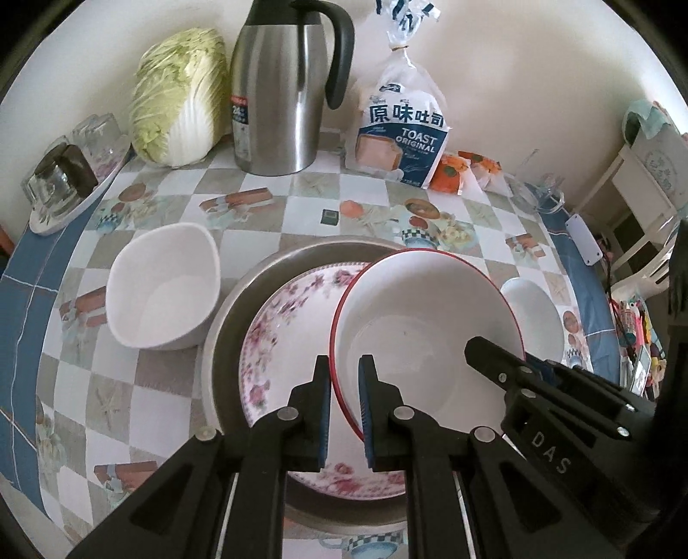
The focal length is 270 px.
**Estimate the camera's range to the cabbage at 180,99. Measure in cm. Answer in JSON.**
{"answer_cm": 20.2}

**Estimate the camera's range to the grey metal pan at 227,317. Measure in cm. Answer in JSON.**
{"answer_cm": 17.5}

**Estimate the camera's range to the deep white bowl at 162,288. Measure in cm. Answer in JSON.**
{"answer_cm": 23.0}

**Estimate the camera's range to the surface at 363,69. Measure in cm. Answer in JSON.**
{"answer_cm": 30.8}

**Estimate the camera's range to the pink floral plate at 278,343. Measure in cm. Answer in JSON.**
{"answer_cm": 19.3}

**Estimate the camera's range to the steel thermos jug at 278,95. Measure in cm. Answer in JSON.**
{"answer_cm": 23.3}

